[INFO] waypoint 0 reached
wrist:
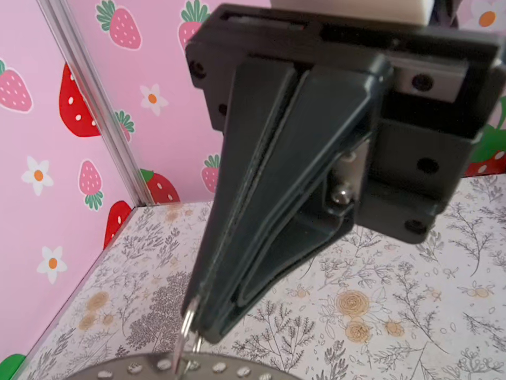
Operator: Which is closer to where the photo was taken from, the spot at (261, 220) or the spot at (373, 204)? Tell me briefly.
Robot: The spot at (261, 220), by the look of it.
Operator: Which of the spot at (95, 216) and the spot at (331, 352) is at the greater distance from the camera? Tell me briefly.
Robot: Probably the spot at (95, 216).
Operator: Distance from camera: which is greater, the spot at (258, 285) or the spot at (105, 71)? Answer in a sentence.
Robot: The spot at (105, 71) is further.
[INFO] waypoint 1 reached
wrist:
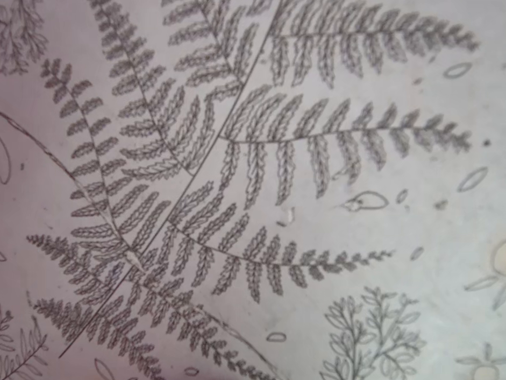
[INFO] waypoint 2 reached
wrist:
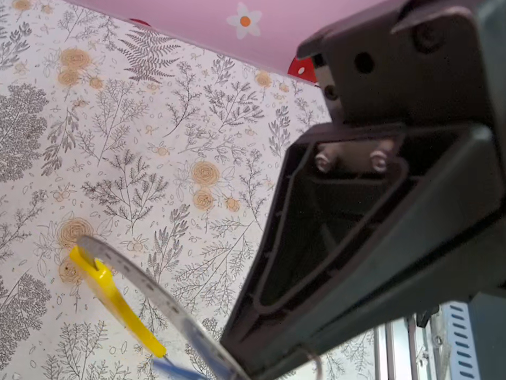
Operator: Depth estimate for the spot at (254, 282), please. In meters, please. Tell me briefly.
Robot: 0.111 m from the camera.
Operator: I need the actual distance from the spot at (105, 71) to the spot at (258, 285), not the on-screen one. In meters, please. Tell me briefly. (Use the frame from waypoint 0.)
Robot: About 0.718 m.
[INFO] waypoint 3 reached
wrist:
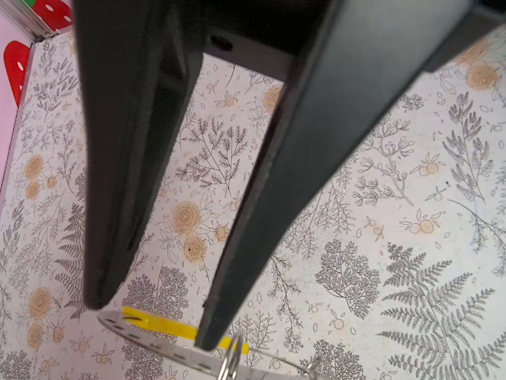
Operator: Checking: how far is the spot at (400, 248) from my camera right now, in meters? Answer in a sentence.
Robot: That's 0.370 m.
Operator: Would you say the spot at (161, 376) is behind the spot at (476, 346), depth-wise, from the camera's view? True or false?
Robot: true
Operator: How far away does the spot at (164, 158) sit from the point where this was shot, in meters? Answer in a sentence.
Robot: That's 0.100 m.
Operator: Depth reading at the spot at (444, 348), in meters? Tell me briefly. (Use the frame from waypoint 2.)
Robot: 0.456 m from the camera.
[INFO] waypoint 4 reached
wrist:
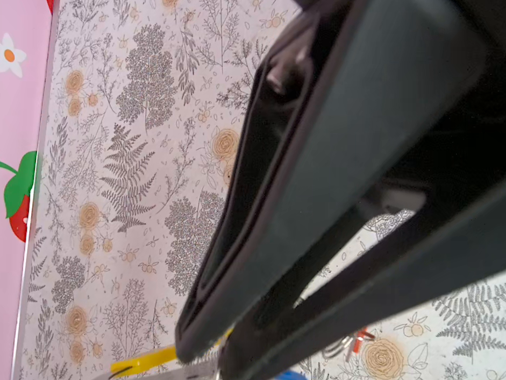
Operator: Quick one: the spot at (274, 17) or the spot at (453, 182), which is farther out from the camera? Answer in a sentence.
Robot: The spot at (274, 17) is further.
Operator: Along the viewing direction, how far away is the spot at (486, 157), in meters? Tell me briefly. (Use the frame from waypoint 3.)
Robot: Approximately 0.380 m.
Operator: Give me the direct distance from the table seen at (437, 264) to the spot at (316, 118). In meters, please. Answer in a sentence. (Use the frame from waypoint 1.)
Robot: It comes to 0.043 m.
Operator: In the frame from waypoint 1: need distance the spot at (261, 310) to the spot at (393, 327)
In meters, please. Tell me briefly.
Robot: About 0.033 m apart.
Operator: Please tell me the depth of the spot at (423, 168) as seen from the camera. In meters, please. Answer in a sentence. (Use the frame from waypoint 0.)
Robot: The spot at (423, 168) sits about 0.133 m away.
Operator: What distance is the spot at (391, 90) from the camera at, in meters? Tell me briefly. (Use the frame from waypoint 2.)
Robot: Roughly 0.114 m from the viewpoint.
